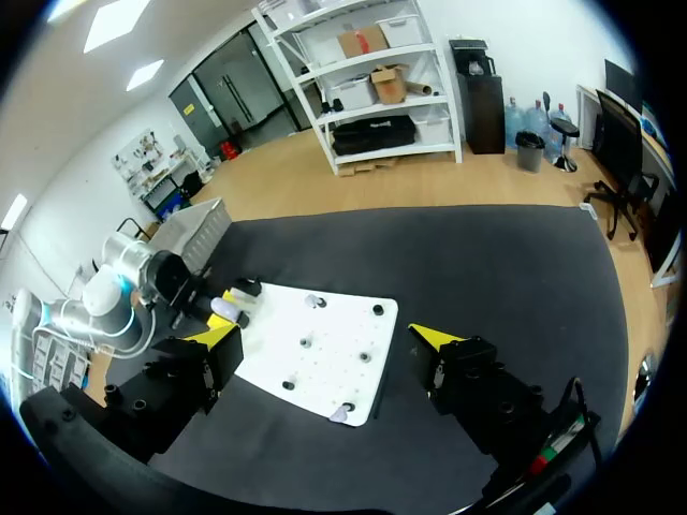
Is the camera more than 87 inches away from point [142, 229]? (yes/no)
yes

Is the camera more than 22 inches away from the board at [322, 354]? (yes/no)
no

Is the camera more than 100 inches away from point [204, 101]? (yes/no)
yes

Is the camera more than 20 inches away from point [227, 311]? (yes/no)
no

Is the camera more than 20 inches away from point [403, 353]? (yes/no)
no

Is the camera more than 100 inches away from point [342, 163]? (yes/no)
no

